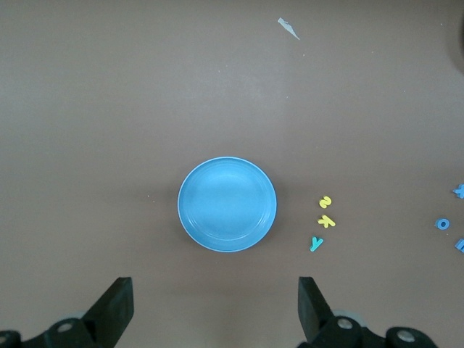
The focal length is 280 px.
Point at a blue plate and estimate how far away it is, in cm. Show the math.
Position in the image: (228, 201)
Edges: (177, 204), (276, 204)
Size in the image = 276 − 177 = 99 px
Actual size ≈ 19.7 cm
Depth = focal length × actual size ÷ size in the image = 280 × 19.7 ÷ 99 = 55.7 cm
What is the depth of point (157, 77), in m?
0.546
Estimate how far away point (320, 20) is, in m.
0.535
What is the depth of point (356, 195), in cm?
58.9
